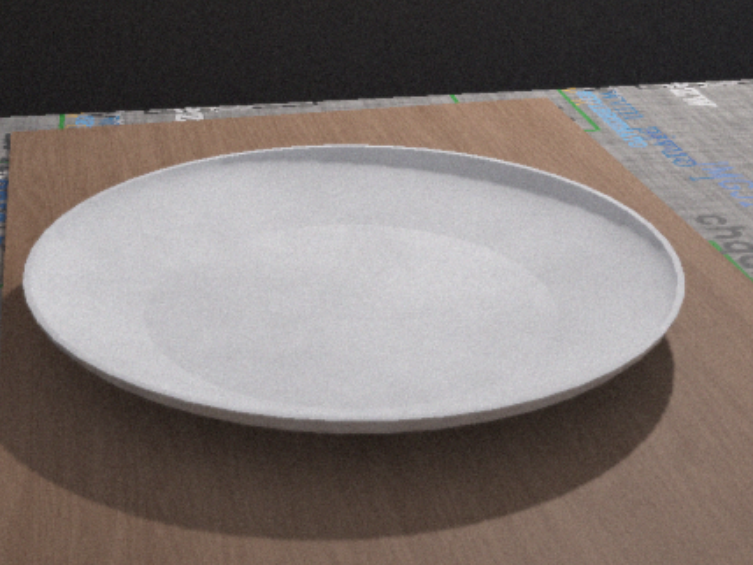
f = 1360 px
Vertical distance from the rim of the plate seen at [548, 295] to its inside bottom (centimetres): 2.3
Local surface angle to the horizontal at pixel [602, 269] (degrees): 22
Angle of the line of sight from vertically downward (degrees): 65
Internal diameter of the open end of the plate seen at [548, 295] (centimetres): 25.8
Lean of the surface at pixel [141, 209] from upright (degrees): 59
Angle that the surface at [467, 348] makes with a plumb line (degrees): 90
